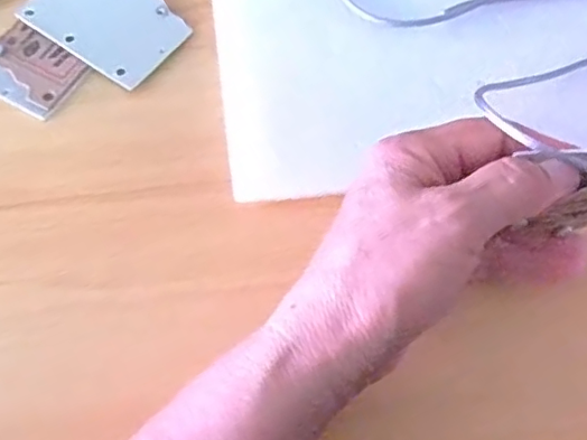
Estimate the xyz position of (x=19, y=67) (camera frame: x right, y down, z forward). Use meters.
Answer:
(-0.148, -0.082, 0.340)

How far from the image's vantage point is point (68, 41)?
1.114 feet

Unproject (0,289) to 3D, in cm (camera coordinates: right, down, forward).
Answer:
(-13.8, 3.3, 29.8)

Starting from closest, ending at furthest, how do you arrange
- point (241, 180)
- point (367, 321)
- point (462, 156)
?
point (367, 321) → point (462, 156) → point (241, 180)

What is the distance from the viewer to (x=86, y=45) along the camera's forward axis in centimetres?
33.9

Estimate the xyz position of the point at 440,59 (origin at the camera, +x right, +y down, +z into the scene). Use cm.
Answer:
(7.6, -8.2, 32.5)

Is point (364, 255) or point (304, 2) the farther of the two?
point (304, 2)

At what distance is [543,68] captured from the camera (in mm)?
318

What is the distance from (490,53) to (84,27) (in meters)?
0.217

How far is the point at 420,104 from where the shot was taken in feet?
1.027

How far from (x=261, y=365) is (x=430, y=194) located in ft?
0.263

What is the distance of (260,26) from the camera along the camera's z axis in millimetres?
330

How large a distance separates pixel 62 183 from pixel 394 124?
16.8 cm

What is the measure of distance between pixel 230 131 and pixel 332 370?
141 millimetres

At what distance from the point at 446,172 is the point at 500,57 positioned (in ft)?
0.390

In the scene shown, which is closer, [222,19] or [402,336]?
[402,336]

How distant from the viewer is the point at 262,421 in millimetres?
208

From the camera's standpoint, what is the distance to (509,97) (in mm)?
315

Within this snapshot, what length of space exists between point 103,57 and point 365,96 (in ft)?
0.463

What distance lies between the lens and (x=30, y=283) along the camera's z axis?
300 mm

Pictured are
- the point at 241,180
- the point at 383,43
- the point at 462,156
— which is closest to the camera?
the point at 462,156

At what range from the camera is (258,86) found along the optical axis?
1.030ft
